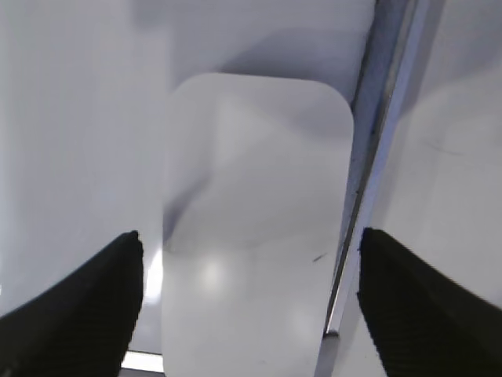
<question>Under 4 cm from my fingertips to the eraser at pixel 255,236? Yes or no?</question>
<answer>yes</answer>
